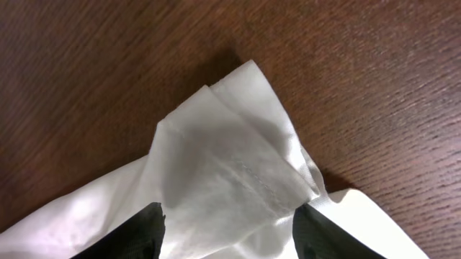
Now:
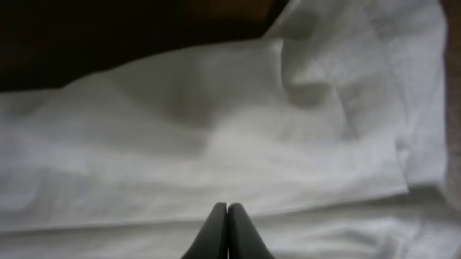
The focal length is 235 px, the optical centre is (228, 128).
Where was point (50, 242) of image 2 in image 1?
out of view
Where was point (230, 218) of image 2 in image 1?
on the gripper
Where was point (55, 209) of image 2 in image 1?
out of view
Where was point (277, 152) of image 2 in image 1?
out of view
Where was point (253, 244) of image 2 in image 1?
on the gripper
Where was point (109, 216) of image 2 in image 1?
out of view
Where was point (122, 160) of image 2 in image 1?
out of view
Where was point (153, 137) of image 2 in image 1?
out of view
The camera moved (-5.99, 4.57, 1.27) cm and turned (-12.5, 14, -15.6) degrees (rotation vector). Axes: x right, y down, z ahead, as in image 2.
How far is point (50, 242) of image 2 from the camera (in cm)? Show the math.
In image 1: out of view, so can't triangulate
Depth by eye ≈ 18.1 cm
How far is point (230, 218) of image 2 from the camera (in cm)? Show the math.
In image 1: it moves with the camera, so can't triangulate
Depth by eye ≈ 8.1 cm
